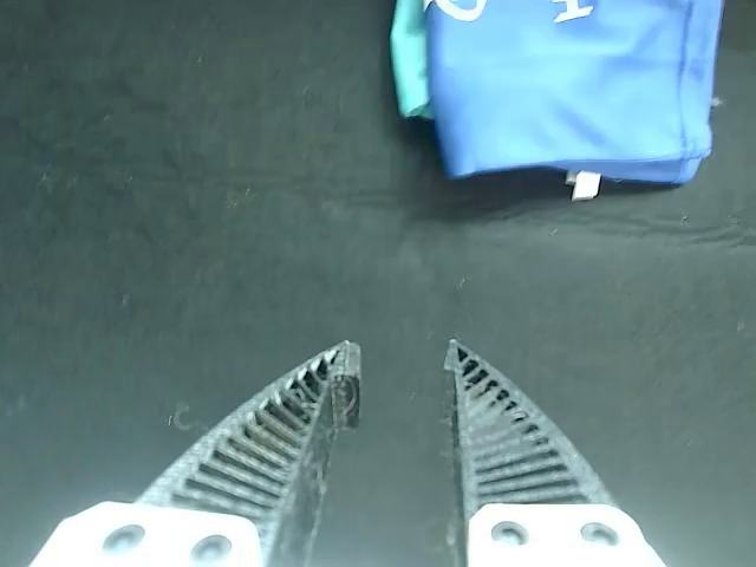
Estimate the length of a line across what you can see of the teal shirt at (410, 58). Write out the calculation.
Real size ≈ 2.2 cm
Endpoints: (391, 60), (426, 58)
Size in pixels = √((426 − 391)² + (60 − 58)²) = 35 px
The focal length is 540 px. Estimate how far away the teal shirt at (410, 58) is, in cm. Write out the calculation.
Depth = focal length × real size ÷ size in pixels = 540 × 2.2 ÷ 35 = 33.9 cm
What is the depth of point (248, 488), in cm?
8.8
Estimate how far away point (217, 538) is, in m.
0.075
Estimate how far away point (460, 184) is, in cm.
33.6
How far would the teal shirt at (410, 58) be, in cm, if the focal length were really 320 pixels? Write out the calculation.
Depth = focal length × real size ÷ size in pixels = 320 × 2.2 ÷ 35 = 20.1 cm
